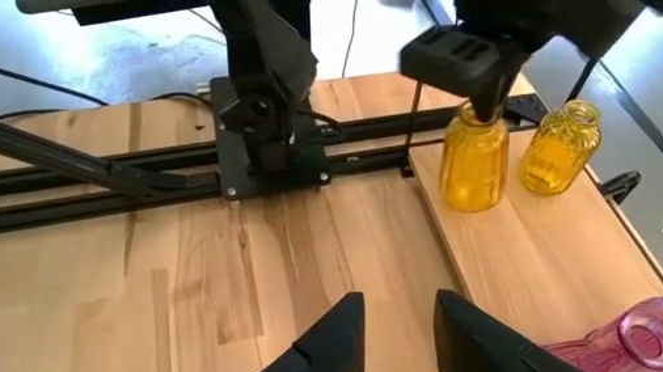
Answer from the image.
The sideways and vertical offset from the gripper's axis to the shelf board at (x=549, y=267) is 7 in right and 5 in down.
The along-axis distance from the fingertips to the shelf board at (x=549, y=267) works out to 11 in.
